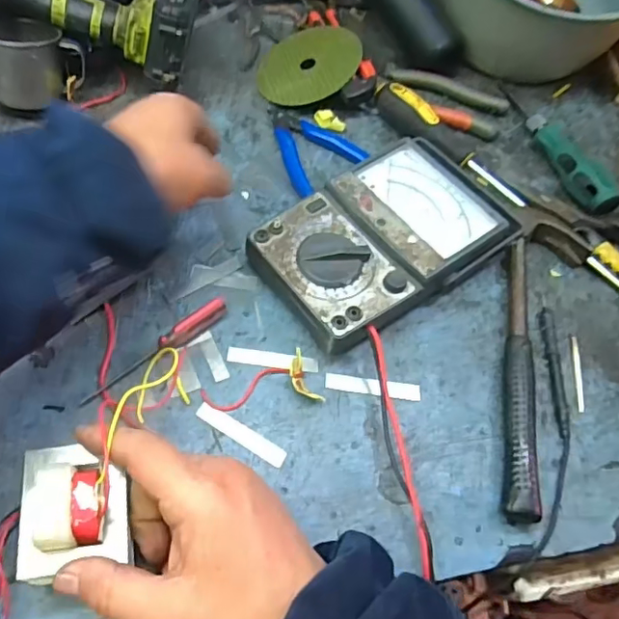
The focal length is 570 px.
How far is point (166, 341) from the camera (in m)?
0.397
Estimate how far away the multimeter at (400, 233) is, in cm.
43.5
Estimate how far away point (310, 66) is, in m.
0.555
